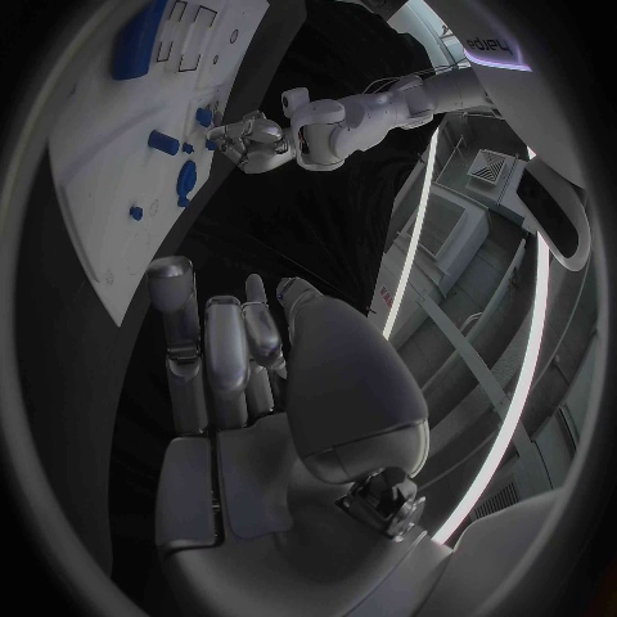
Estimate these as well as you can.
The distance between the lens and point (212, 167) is 33.1 cm.
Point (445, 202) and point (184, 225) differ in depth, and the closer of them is point (184, 225).
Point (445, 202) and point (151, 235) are 309.2 cm apart.
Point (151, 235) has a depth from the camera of 17.4 cm.
